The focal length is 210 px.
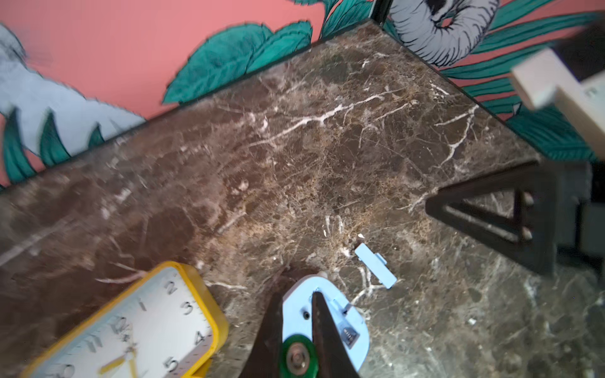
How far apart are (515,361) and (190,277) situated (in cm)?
37.9

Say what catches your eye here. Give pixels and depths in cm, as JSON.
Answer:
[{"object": "battery", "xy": [296, 358], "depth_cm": 7.0}]

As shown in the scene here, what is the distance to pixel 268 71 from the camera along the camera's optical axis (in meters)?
0.409

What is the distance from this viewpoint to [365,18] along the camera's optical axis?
550mm

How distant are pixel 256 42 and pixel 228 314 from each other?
423mm

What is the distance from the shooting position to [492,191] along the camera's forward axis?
15.0cm

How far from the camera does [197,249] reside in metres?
0.268

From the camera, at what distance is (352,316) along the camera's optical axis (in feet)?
0.708

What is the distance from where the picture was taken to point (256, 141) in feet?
1.120

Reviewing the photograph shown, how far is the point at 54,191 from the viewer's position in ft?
0.926

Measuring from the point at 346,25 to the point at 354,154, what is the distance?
372 millimetres

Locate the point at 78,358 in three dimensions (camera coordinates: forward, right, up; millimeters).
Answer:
(193, -200, -151)

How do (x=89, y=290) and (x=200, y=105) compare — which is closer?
(x=89, y=290)

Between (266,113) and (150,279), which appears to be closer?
(150,279)

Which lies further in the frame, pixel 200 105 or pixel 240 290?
pixel 200 105

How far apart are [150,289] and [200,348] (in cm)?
7.6

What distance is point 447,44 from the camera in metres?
0.477

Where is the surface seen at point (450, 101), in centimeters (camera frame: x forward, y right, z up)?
(41.6, 30.0, 15.1)
